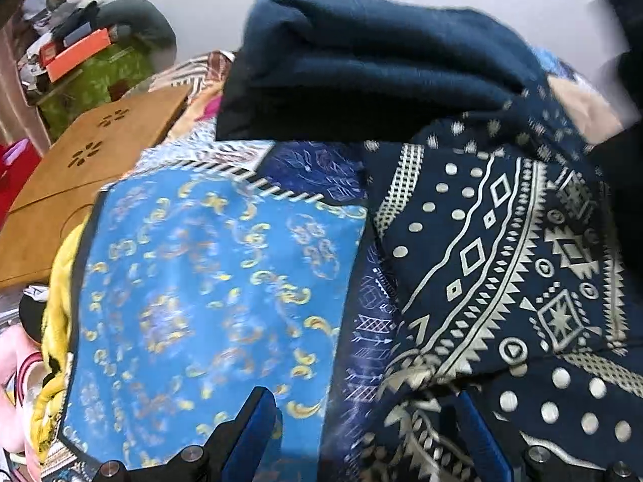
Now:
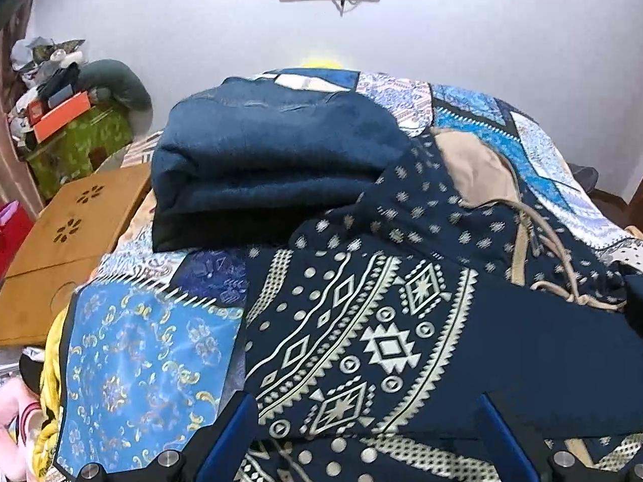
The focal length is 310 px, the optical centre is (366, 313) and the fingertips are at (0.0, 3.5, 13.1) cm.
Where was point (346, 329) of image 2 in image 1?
[524, 230]
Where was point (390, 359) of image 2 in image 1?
[577, 264]
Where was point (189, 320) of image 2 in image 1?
[290, 216]
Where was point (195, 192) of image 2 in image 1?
[305, 59]
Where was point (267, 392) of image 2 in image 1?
[463, 306]
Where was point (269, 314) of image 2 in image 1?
[413, 214]
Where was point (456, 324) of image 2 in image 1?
[613, 233]
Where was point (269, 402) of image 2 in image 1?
[472, 317]
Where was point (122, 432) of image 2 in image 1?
[177, 386]
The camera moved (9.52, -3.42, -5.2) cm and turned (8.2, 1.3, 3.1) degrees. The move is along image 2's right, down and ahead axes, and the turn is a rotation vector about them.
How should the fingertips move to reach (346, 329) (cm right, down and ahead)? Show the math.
Match in image 1: (524, 230)
Lens distortion: too large to triangulate
Depth by eye ~ 20.8 cm
Right of the camera = (x - centre x) * depth / focal length = (346 - 366) * 20.8 / 310 = -1.3 cm
Down from the camera = (y - centre y) * depth / focal length = (329 - 313) * 20.8 / 310 = 1.1 cm
From the fingertips = (right, down, depth) - fingertips = (-1.3, 1.1, 20.8) - (0.0, 3.5, 13.1) = (-1.3, -2.4, 7.7) cm
Between the fingers? no
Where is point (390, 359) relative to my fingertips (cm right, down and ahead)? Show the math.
Match in image 1: (577, 264)
Lens distortion: too large to triangulate
Depth by eye ~ 19.4 cm
Right of the camera = (x - centre x) * depth / focal length = (390 - 366) * 19.4 / 310 = 1.5 cm
Down from the camera = (y - centre y) * depth / focal length = (359 - 313) * 19.4 / 310 = 2.9 cm
From the fingertips = (right, down, depth) - fingertips = (1.5, 2.9, 19.4) - (0.0, 3.5, 13.1) = (1.5, -0.6, 6.3) cm
Between the fingers? no
